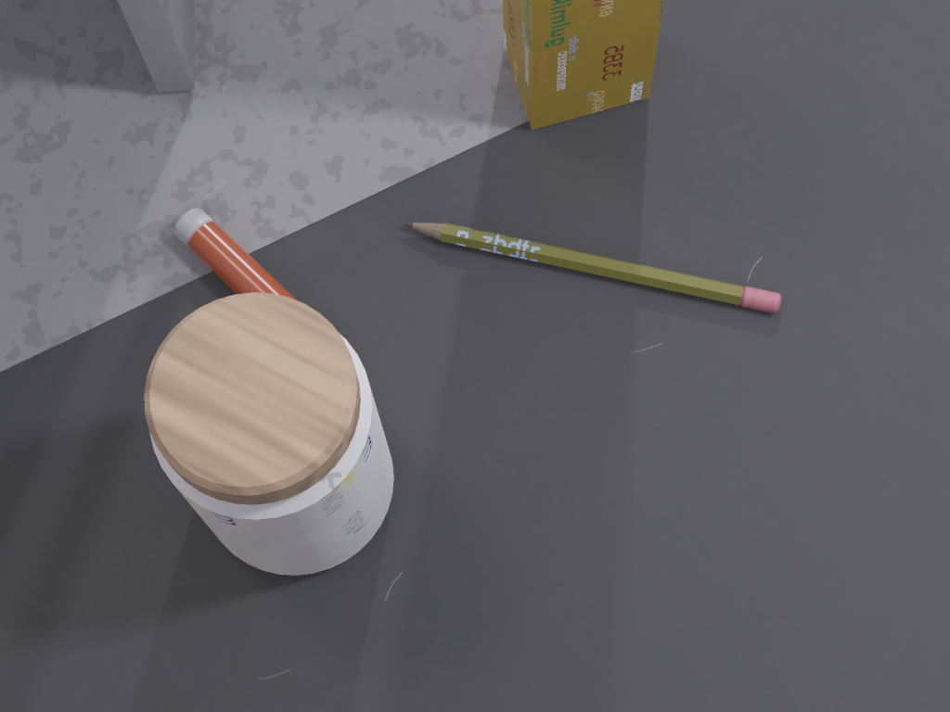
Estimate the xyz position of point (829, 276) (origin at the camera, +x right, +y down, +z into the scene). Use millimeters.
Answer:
(130, -29, 583)

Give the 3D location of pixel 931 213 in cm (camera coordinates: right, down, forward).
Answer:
(16.9, -5.3, 59.0)

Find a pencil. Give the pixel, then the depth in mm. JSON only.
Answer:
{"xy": [602, 266], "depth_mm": 580}

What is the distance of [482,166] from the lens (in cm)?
60.3

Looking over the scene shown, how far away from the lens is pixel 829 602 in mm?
544

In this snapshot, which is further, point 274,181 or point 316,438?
point 274,181

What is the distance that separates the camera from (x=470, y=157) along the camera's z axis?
604 millimetres

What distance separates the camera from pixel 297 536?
1.626 feet

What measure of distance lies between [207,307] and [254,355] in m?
0.021

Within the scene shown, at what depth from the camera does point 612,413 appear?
0.569m

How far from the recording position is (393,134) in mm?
608

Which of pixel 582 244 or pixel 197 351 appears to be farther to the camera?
pixel 582 244

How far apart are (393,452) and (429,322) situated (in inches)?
2.00

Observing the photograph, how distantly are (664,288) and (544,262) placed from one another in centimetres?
4.5

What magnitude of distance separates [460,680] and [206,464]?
0.447ft

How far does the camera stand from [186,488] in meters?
0.471

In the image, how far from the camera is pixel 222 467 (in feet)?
1.490
